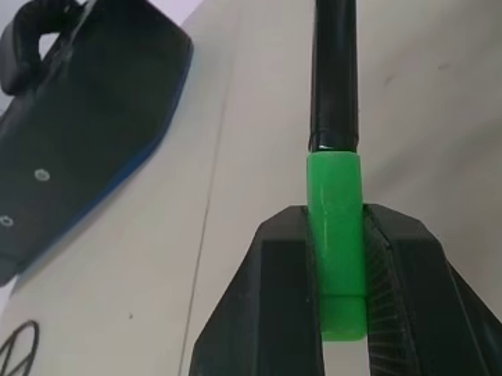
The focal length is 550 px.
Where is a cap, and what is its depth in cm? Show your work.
Location: (333, 239)
Edges: (332, 152), (343, 340)
Size in the image = sqrt((343 - 332)**2 + (340 - 152)**2) = 188 px
Actual size ~ 3.2 cm
Depth = focal length * actual size / size in the image = 550 * 3.2 / 188 = 9.4 cm
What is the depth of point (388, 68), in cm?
26.5
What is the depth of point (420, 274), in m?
0.072
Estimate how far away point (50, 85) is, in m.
0.463
